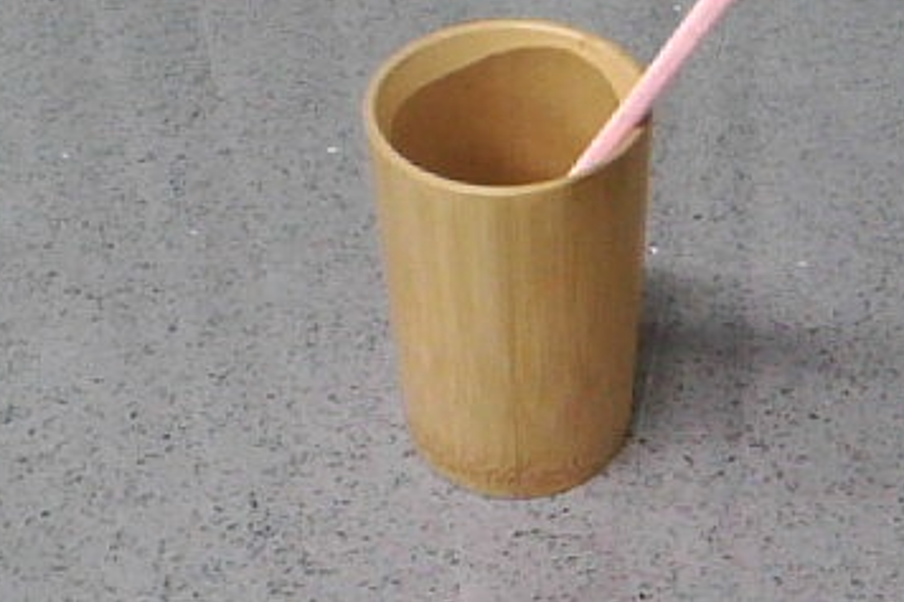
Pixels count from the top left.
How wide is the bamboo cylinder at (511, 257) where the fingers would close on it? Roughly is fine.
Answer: 74 millimeters
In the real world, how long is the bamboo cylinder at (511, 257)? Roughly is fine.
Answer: 147 millimeters
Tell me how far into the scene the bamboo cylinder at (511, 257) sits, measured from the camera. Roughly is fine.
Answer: 329 millimeters
